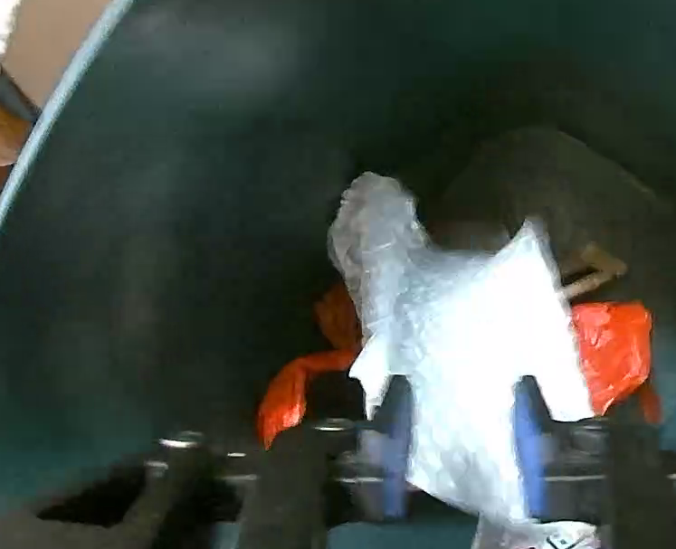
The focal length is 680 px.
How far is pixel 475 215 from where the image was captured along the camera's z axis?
34.6 cm

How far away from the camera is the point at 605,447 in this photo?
0.09 meters

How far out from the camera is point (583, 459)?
0.313ft

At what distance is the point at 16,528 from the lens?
7.1cm

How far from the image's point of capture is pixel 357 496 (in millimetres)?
96
